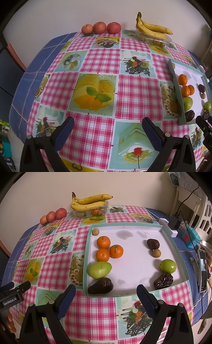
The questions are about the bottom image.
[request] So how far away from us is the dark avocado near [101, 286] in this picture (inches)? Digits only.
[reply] 6.3
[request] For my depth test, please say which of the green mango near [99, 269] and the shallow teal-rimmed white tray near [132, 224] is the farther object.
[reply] shallow teal-rimmed white tray
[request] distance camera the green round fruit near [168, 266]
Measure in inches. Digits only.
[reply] 6.4
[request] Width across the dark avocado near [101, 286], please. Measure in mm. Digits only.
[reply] 30
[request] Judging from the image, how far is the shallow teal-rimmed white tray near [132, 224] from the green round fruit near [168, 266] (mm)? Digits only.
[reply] 190
